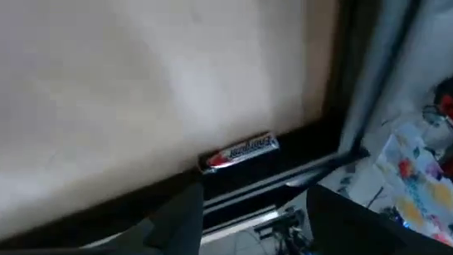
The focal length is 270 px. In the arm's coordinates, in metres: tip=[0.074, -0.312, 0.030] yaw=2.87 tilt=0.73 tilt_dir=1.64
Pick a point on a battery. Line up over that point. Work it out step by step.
Battery: pixel (240, 153)
Spot straight below the gripper: (234, 122)
Offset right in the image ≈ 0.001 m
Offset up in the image ≈ -0.022 m
Image right, in the arm's axes = (cos(yaw), sin(yaw)) = (cos(2.87), sin(2.87)) = (-0.963, 0.268)
Image up, in the arm's axes = (-sin(yaw), cos(yaw)) = (-0.268, -0.963)
Move = offset right * image right + offset up * image up = 0.001 * (-0.963, 0.268) + (-0.022) * (-0.268, -0.963) = (0.005, 0.021) m
Goal = tip + move = (0.074, -0.312) + (0.005, 0.021) = (0.079, -0.291) m
Distance to move = sqrt(0.005^2 + 0.021^2) = 0.022 m
Already lined up (within 0.02 m)? 0.022 >= 0.02, so no
